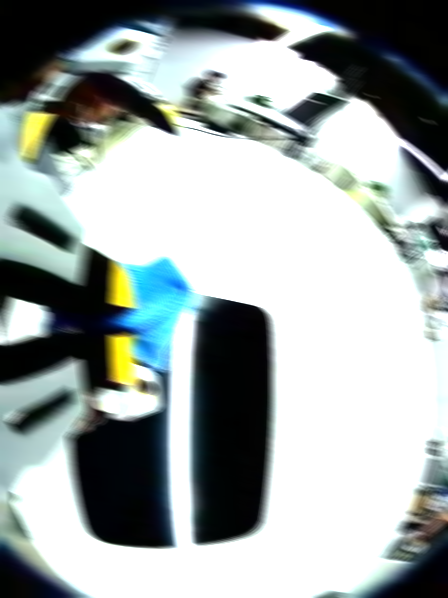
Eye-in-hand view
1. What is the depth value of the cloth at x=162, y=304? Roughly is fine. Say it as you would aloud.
one hundred four millimetres
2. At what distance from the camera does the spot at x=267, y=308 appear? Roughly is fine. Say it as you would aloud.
one hundred eighty-six millimetres
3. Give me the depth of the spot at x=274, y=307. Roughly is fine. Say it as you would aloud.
one hundred ninety millimetres
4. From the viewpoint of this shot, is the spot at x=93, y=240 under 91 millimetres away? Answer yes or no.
no
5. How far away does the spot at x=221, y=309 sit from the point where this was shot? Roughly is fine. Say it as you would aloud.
one hundred sixty-three millimetres
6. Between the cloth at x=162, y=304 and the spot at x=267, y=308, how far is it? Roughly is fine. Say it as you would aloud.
one hundred twelve millimetres
